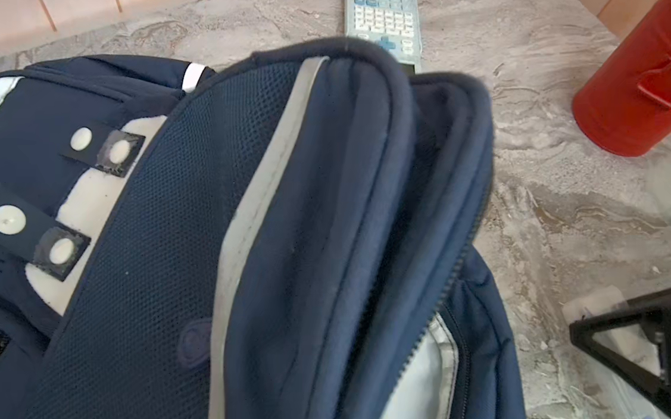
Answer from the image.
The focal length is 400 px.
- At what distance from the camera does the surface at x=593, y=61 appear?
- about 50.9 cm
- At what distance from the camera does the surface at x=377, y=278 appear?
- about 8.4 cm
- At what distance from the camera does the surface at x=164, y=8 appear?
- about 43.6 cm
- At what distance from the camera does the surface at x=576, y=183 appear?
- about 41.4 cm
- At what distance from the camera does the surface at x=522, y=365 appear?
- about 31.3 cm
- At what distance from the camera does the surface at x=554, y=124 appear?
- about 44.9 cm
